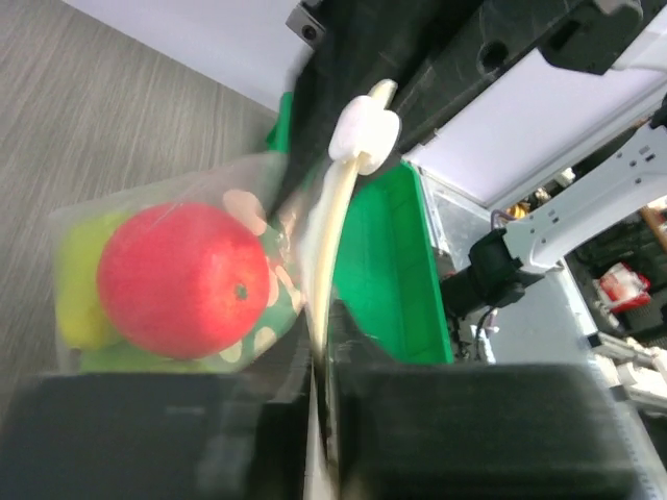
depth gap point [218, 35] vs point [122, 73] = 3.6 inches.
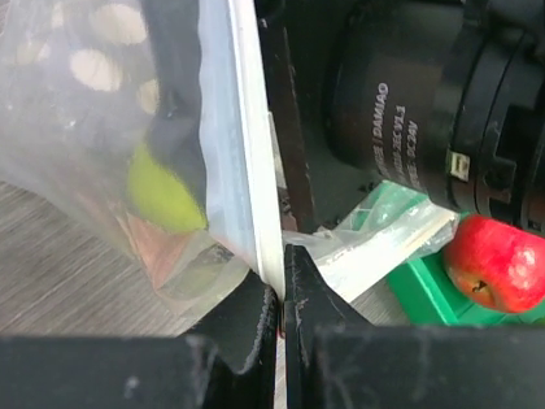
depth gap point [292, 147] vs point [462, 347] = 4.3 inches.
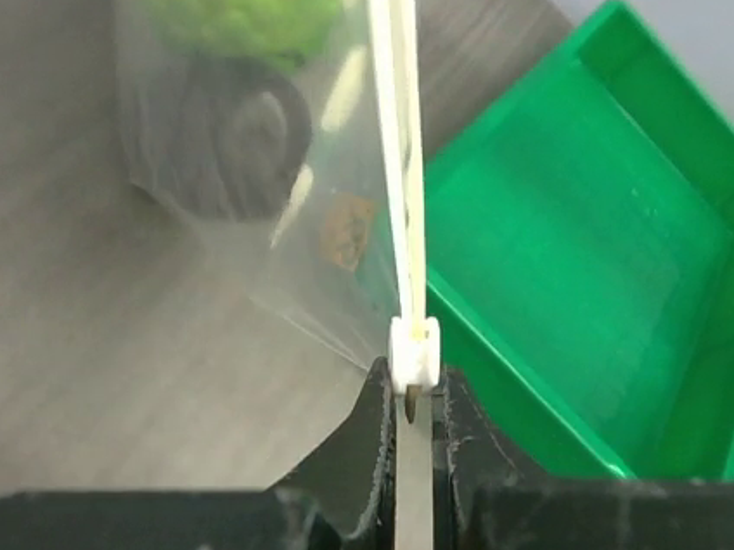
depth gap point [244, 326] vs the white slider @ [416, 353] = 7.8 inches.
